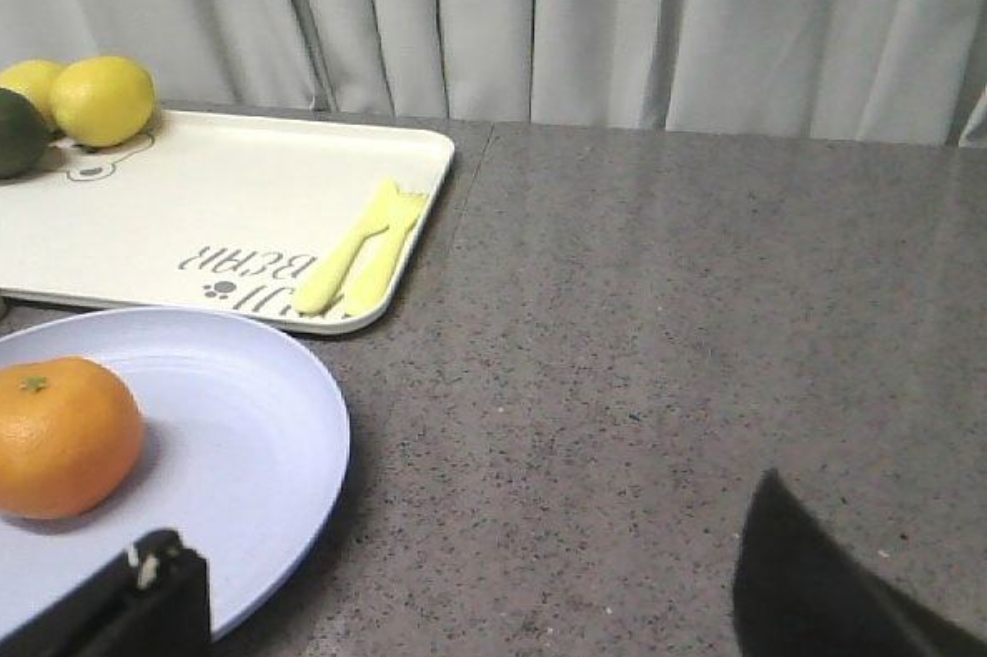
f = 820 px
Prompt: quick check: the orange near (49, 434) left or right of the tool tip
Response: left

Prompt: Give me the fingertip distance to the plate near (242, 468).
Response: around 28.9 cm

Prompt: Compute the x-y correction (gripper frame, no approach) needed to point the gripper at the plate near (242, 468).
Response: left: 10.2 cm, down: 11.4 cm

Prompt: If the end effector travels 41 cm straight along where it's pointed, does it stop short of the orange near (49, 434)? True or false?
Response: false

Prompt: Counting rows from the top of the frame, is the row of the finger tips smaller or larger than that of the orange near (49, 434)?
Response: larger

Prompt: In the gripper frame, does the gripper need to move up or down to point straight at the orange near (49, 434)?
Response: down

